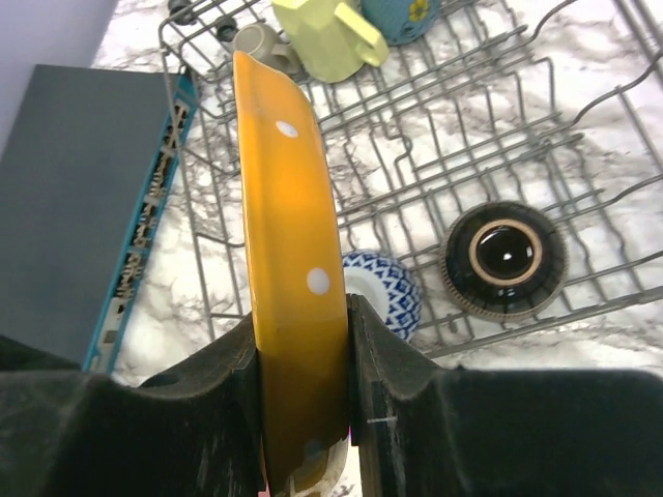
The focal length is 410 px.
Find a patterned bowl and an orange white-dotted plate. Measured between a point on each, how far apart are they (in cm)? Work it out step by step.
Patterned bowl: at (376, 276), depth ≈ 37.3 cm
Orange white-dotted plate: at (291, 232), depth ≈ 10.7 cm
Gap in the image plane ≈ 5.7 cm
Depth gap = 37.3 - 10.7 = 26.6 cm
Total distance = sqrt(gap in the image plane^2 + depth gap^2) = sqrt(5.7^2 + 26.6^2) = 27.2 cm
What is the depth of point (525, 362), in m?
0.37
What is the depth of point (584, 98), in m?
0.39
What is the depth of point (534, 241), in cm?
31.8
